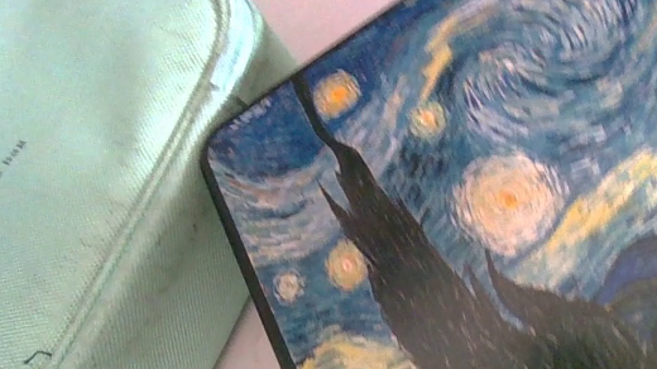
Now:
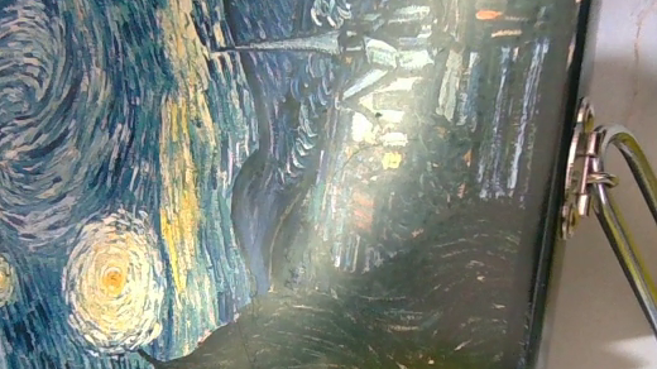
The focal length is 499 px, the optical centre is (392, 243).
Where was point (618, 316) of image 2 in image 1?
out of view
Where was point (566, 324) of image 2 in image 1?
out of view
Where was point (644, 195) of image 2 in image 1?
out of view
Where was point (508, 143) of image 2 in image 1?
out of view
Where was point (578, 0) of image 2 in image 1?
out of view
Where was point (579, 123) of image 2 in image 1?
out of view
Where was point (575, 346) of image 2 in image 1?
out of view
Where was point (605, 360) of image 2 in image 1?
out of view
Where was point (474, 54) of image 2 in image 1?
out of view
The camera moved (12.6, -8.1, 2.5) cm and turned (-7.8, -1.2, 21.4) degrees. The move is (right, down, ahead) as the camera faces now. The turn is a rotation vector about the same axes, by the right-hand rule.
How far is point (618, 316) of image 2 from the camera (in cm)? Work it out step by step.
Match in image 1: out of view, so can't triangulate
Estimated depth ≈ 14.8 cm
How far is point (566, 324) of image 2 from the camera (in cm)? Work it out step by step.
Match in image 1: out of view, so can't triangulate
Estimated depth ≈ 15.3 cm
